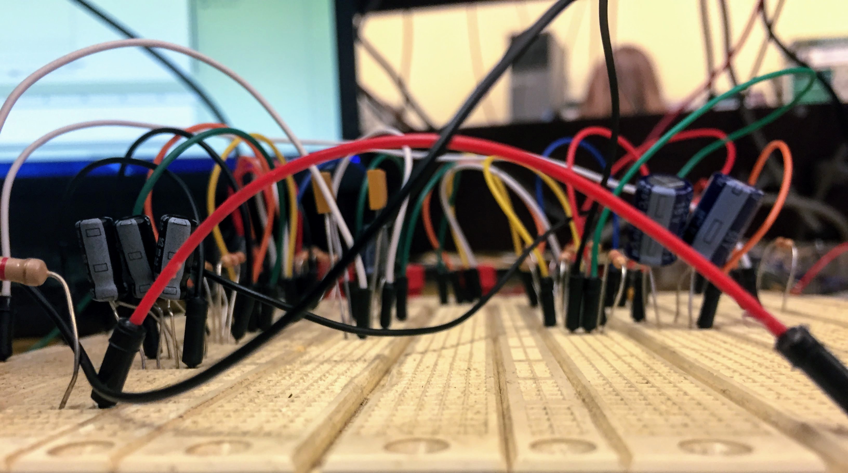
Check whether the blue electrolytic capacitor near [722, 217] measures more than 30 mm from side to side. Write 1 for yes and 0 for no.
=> 0
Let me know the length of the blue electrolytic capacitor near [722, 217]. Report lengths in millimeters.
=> 16 mm
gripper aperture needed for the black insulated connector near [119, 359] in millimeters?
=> 4 mm
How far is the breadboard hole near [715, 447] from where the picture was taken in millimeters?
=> 61 mm
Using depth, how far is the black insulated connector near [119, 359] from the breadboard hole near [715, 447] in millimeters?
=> 74 mm
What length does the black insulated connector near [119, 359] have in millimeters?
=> 12 mm
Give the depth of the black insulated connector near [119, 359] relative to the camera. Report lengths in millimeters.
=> 76 mm
